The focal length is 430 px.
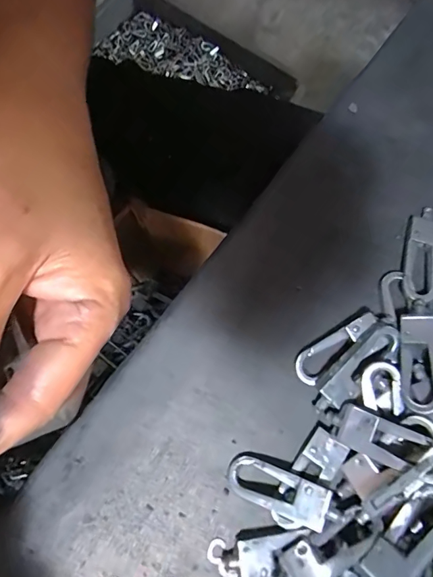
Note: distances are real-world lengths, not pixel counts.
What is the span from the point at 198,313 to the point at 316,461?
7.4 centimetres

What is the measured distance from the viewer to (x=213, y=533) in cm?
16.3

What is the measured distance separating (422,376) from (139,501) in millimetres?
118

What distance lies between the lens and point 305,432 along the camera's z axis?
17.0 centimetres

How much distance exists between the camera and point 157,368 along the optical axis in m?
0.179

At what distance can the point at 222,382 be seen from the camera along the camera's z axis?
177mm

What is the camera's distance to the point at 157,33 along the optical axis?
2.959 feet

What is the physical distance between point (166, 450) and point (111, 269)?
0.244ft

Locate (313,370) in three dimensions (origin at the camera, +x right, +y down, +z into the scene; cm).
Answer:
(3.9, 3.3, 17.4)

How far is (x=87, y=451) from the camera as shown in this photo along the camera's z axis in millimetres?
171

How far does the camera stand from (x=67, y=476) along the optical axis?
6.68 inches

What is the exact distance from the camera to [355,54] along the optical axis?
3.491 ft

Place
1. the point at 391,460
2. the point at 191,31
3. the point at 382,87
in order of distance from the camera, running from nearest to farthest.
the point at 391,460
the point at 382,87
the point at 191,31

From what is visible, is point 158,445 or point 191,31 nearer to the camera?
point 158,445

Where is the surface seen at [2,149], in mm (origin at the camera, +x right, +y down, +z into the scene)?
(-64, -42, 132)

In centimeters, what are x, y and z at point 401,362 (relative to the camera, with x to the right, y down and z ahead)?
(7.3, 2.9, 16.6)

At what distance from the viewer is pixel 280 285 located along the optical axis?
0.612 ft

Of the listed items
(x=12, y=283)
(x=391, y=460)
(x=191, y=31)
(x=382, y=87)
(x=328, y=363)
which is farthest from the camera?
(x=191, y=31)

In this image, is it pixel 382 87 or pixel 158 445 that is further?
pixel 382 87

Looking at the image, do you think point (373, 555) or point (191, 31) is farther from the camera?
point (191, 31)

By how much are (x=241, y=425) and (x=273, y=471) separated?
21mm

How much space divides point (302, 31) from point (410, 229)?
3.097 feet

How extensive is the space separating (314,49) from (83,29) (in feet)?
2.994
